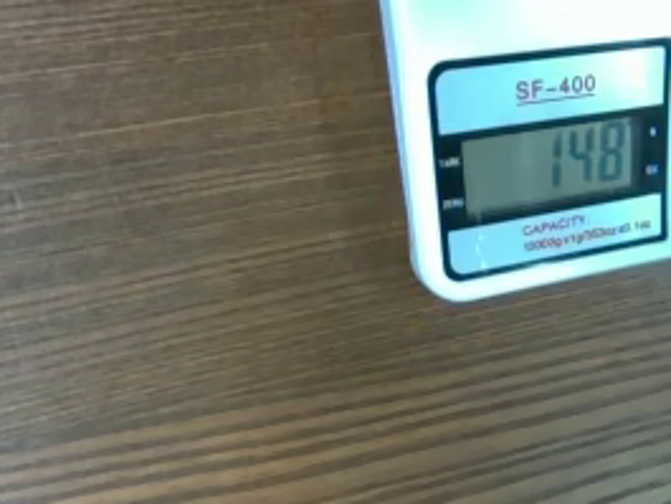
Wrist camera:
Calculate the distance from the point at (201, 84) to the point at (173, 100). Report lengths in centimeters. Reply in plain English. I get 0.7 centimeters.
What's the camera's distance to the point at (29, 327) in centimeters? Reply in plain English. Roughly 21.1 centimeters.
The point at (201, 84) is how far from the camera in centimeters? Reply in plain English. About 21.0 centimeters.
